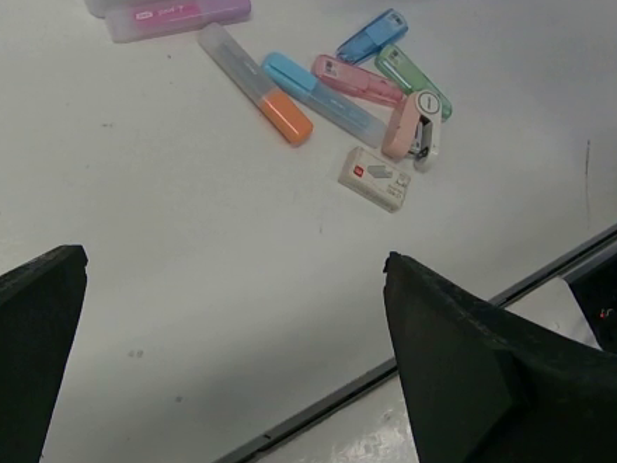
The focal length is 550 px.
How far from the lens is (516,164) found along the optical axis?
0.534 metres

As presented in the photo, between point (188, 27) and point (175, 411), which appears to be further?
point (188, 27)

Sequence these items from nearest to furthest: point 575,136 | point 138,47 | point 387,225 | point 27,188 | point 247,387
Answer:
point 27,188, point 247,387, point 138,47, point 387,225, point 575,136

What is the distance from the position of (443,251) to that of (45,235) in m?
0.312

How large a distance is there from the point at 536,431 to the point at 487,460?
0.018 meters

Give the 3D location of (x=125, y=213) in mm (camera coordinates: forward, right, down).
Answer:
(370, -126, -12)

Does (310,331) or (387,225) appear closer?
(310,331)

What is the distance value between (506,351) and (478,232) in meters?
0.428

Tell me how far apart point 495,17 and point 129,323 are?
474 mm

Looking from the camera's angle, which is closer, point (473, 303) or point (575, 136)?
point (473, 303)

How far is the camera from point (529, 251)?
0.514 m

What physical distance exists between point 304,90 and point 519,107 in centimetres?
24.0

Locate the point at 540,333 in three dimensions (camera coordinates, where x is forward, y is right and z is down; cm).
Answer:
(9.5, 3.8, 1.7)

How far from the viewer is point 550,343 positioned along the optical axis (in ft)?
0.293

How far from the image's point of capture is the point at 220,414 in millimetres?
366

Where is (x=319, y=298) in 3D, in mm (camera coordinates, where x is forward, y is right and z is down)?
(416, 7, 49)

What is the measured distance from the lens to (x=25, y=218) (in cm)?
34.2

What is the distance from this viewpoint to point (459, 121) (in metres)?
0.518

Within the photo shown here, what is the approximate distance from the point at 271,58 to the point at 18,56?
0.189 metres

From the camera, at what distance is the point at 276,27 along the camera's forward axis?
1.510ft

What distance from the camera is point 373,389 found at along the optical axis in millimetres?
413

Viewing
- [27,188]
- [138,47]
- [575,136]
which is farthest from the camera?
[575,136]

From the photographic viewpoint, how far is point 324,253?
42.7 cm
